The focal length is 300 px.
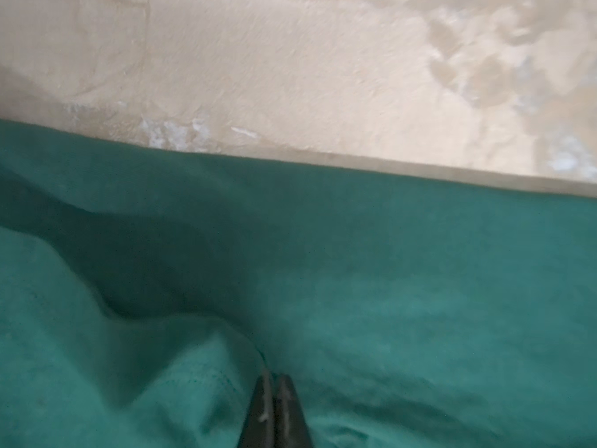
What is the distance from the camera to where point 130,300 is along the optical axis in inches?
4.67

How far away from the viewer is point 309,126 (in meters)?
0.128

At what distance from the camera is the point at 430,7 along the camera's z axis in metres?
0.124

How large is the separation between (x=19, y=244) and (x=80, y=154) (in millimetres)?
41

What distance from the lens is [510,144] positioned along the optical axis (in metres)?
0.131

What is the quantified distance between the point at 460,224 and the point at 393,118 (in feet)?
0.162

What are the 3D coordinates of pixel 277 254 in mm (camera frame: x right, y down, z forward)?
(-10, 12, 124)

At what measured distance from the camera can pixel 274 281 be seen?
0.124 meters

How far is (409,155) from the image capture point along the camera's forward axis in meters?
0.130

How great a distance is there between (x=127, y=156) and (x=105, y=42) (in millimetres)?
48

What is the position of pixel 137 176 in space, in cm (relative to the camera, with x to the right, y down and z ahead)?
(-6.7, -1.8, 11.8)

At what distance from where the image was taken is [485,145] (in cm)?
13.1

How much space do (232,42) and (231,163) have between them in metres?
0.048

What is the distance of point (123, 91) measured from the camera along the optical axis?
123 millimetres

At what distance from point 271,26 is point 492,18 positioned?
0.089 m

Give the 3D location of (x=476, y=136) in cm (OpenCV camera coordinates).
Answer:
(7.4, -3.4, 13.0)

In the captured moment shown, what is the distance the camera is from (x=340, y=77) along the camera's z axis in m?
0.126

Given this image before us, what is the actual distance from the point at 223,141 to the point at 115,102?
50 mm
